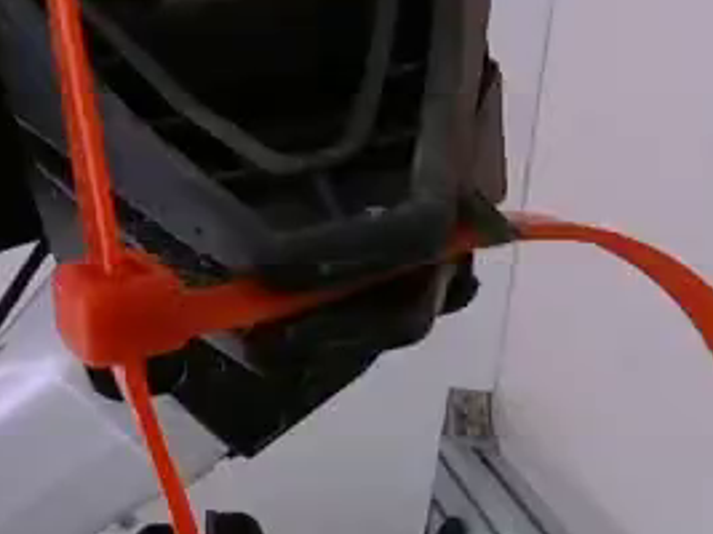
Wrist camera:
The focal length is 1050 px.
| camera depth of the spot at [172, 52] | 12.9 centimetres |
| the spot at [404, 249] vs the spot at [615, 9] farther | the spot at [615, 9] |
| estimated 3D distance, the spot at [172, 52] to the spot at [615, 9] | 66.2 centimetres |
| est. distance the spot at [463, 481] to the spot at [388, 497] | 8.7 centimetres |
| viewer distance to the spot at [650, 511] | 66.1 centimetres |
